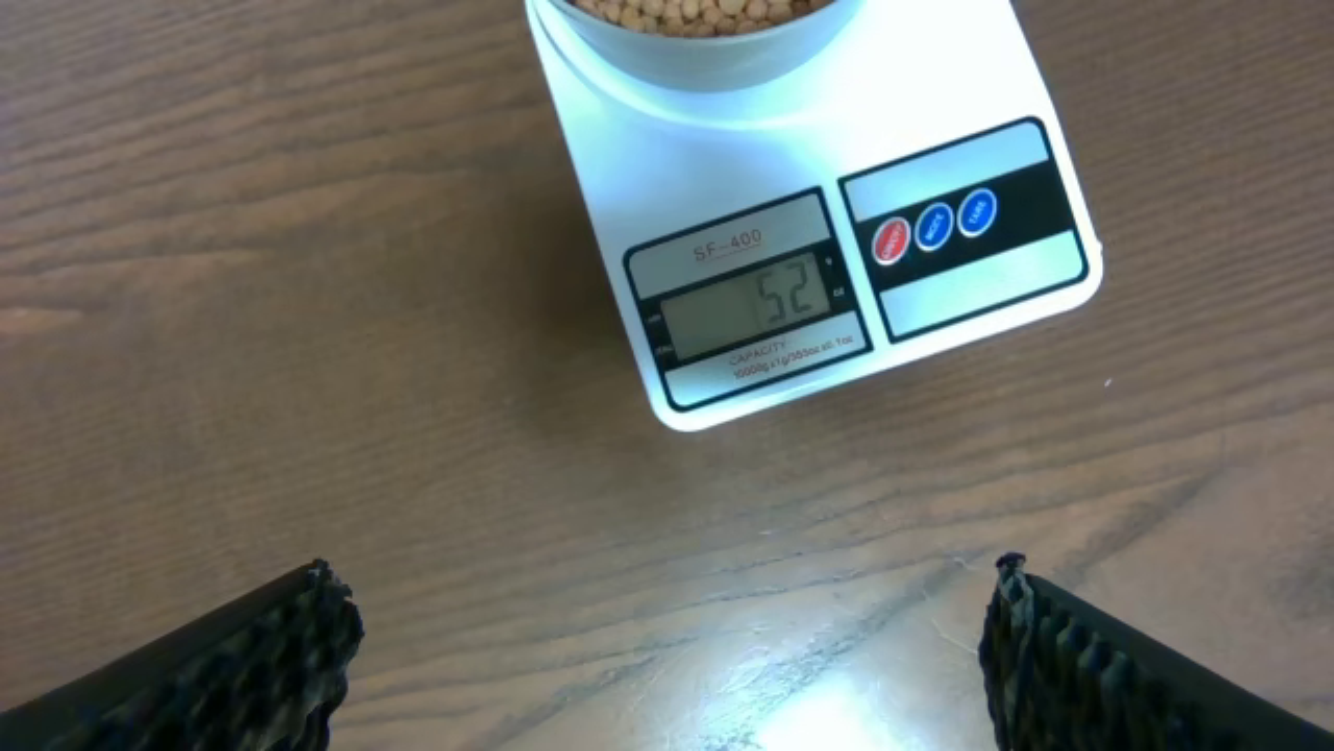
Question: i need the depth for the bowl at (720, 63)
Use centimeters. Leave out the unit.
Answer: 18.5

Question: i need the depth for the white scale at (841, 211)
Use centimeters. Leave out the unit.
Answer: 21.6

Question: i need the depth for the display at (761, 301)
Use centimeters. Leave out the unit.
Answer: 21.7

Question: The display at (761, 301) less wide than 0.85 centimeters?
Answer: No

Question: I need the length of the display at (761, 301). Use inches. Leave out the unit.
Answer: 2.0

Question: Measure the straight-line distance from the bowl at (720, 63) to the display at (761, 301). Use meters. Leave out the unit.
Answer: 0.071

